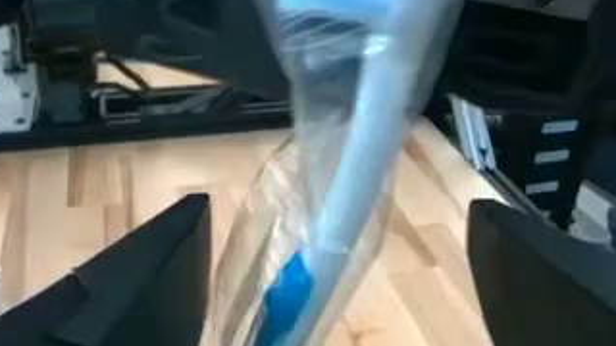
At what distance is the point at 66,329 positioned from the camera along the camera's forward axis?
0.06 meters

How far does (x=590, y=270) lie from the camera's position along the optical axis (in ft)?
0.26

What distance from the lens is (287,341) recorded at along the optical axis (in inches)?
4.32

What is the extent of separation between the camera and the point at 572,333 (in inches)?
3.07

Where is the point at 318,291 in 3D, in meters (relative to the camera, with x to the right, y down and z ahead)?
(0.002, 0.020, 0.108)

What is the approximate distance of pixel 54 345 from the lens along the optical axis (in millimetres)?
60

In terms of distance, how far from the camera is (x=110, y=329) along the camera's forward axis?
64 mm

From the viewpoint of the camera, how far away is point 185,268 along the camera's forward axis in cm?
8.8

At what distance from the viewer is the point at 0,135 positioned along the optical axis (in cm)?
57.8

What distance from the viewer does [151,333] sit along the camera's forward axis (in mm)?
76
